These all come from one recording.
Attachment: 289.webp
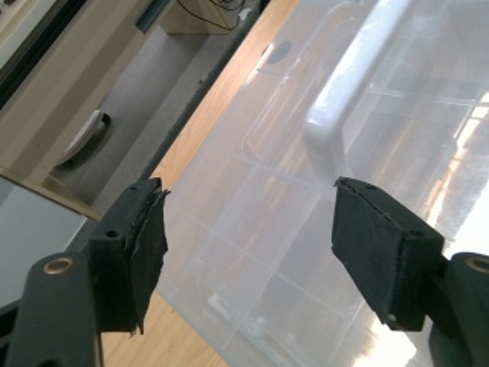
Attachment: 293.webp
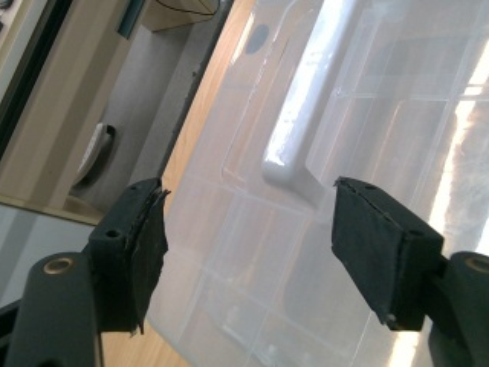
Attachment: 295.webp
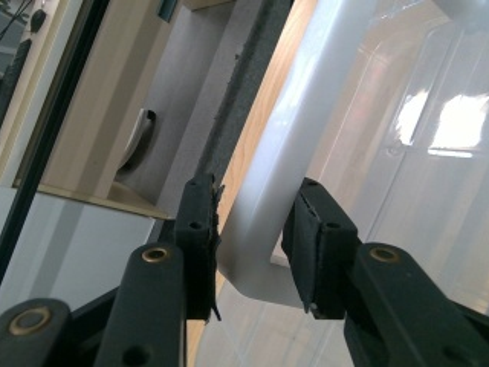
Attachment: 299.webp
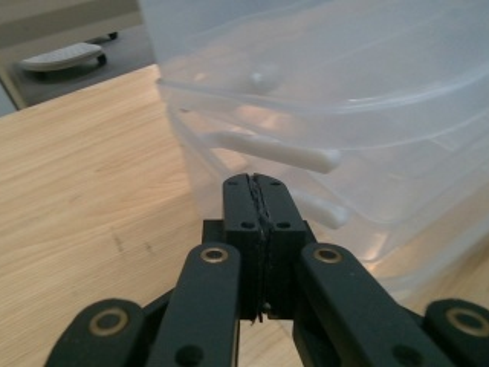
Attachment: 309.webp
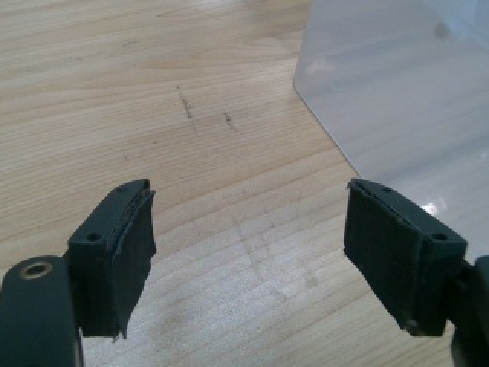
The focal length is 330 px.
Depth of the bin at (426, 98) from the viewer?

Around 13.6 centimetres.

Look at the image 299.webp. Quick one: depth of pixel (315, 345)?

It's about 7.0 centimetres away.

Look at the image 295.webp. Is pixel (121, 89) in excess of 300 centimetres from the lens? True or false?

false

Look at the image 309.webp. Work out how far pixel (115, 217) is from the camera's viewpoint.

It's 7.5 centimetres away.

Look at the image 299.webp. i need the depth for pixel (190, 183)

31.2 centimetres or so.

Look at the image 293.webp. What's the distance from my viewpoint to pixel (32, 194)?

Estimated at 122.4 centimetres.

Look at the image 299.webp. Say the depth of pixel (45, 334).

It's roughly 21.8 centimetres from the lens.

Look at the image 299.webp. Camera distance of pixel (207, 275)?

Its depth is about 6.6 centimetres.

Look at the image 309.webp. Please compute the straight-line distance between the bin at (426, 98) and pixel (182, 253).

They're about 12.1 centimetres apart.

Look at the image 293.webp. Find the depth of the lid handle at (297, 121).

Depth: 11.7 centimetres.

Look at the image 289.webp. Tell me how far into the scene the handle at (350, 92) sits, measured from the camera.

Looks like 12.8 centimetres.

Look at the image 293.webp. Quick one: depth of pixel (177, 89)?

The camera is 164.1 centimetres from pixel (177, 89).

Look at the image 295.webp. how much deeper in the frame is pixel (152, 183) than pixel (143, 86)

Depth difference is 40.7 centimetres.

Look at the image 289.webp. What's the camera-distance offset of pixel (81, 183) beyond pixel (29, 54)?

Approximately 87.2 centimetres.

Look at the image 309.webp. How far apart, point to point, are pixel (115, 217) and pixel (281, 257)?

That's roughly 9.8 centimetres.

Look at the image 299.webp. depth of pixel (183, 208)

It's roughly 29.4 centimetres from the lens.

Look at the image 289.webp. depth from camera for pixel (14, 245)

Looks like 124.5 centimetres.

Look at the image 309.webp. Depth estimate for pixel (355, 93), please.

Around 17.0 centimetres.

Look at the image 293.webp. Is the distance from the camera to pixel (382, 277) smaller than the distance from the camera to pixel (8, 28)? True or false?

true

